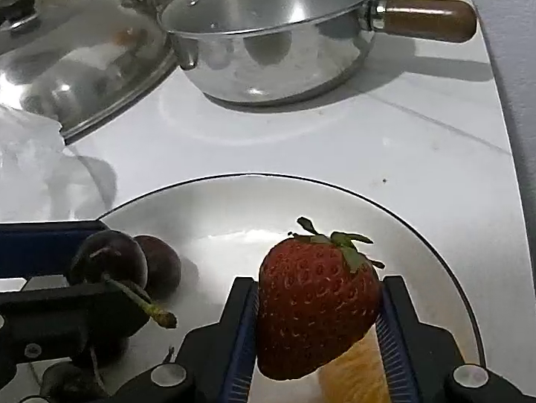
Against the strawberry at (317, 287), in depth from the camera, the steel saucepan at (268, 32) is farther.
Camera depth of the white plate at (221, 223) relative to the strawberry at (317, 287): farther.
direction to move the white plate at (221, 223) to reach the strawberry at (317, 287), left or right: right
